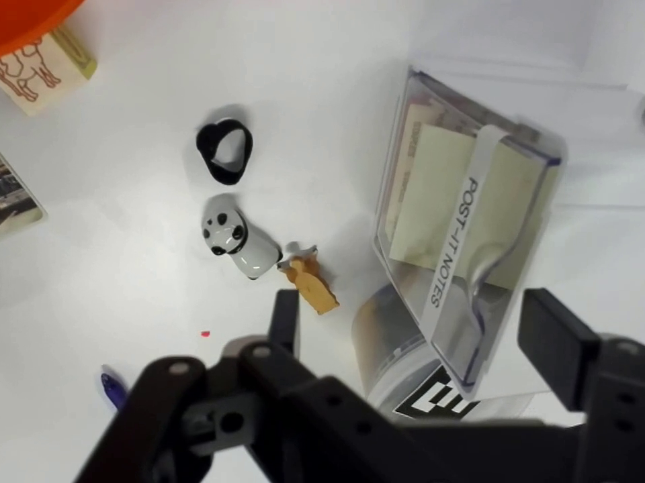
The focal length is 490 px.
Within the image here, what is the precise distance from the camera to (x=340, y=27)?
0.808 ft

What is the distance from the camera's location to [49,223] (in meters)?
0.266

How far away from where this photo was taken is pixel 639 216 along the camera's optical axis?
165 millimetres

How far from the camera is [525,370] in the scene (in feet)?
0.654

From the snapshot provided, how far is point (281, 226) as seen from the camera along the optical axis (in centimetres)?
30.1

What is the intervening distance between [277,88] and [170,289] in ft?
0.461

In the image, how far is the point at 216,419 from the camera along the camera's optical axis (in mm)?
113

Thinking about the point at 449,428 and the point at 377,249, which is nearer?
the point at 449,428

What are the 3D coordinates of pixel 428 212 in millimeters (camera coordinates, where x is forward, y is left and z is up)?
(227, -49, 13)

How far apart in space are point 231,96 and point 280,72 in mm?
28

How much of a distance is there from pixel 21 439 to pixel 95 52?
278 millimetres

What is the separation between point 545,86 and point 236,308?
0.226m

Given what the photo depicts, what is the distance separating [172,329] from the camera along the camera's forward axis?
1.067 feet

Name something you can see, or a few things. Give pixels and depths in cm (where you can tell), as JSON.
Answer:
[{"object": "clear box", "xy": [496, 228]}, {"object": "spotted figurine", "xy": [244, 243], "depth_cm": 28.5}, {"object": "orange figurine", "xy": [312, 286], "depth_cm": 31.1}, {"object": "tub", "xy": [377, 339], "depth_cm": 31.6}]

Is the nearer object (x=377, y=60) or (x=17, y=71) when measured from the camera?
(x=17, y=71)

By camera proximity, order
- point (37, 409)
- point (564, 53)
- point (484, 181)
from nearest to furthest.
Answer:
point (484, 181)
point (564, 53)
point (37, 409)

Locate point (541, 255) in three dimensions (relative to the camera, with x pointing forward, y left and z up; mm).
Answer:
(164, -73, -5)

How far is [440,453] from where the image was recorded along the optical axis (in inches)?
3.43
